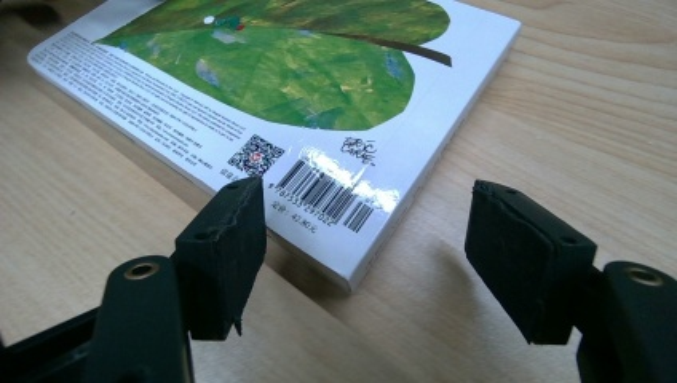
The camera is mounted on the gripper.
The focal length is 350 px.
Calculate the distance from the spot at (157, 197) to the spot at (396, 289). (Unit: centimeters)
9.2
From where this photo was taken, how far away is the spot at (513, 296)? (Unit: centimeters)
7.7
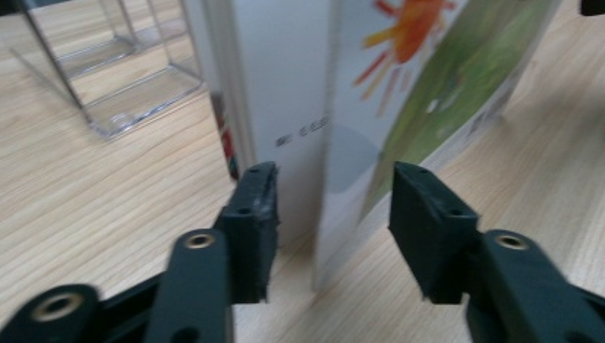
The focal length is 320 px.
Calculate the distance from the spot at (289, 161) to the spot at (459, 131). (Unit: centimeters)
9.9
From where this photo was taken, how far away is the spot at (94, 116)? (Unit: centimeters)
21.2
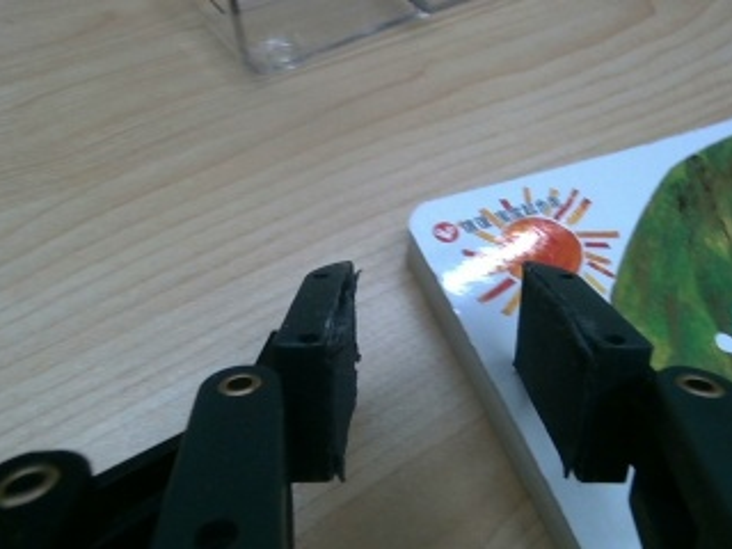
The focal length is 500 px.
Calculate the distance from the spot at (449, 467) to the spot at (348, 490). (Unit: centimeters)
2.3
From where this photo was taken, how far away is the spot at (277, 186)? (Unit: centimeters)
15.5
